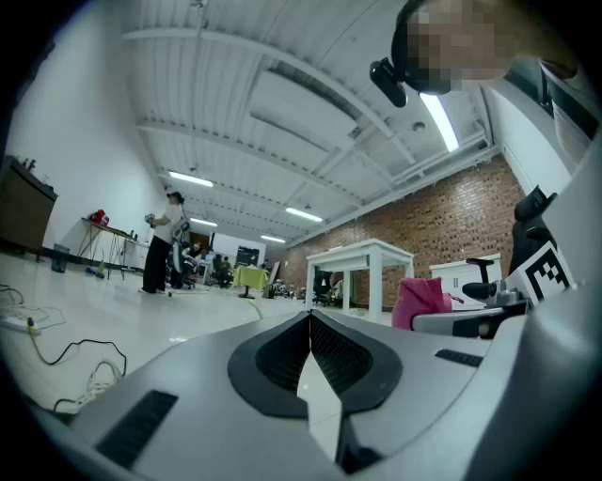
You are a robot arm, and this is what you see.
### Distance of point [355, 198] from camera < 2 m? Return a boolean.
false

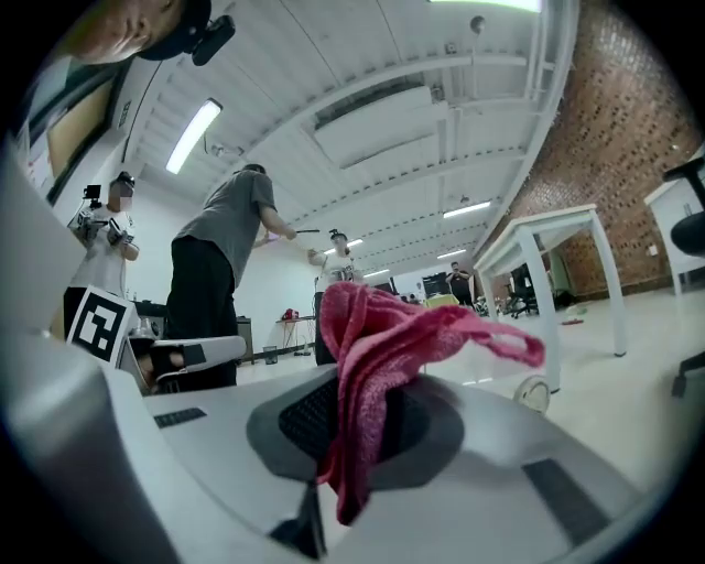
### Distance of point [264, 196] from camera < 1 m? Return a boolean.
true

